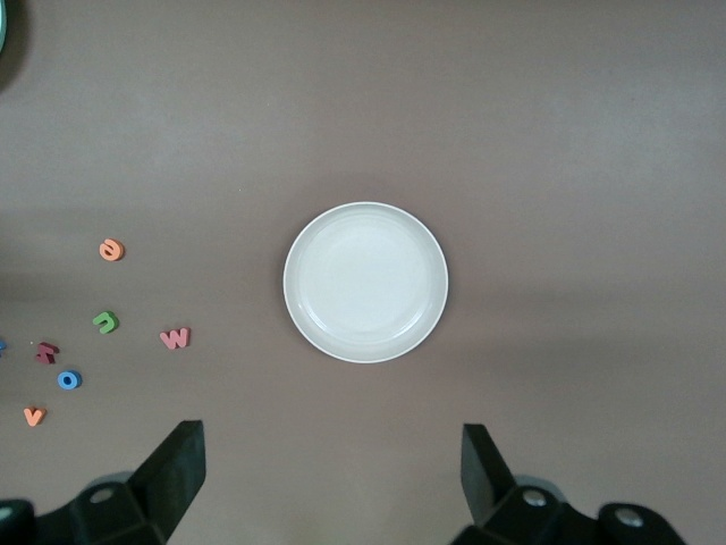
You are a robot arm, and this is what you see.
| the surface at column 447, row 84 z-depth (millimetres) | 511 |
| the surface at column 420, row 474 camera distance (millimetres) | 598 |
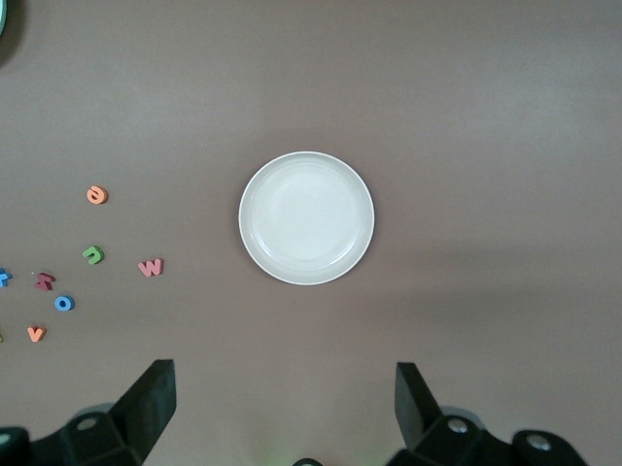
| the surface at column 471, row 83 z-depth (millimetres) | 539 |
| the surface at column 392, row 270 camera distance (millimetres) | 590 |
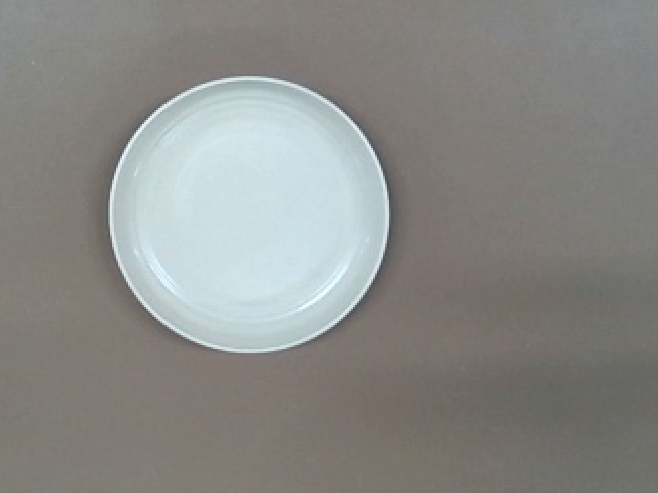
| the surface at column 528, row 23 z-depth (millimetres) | 563 |
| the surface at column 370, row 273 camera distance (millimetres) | 567 |
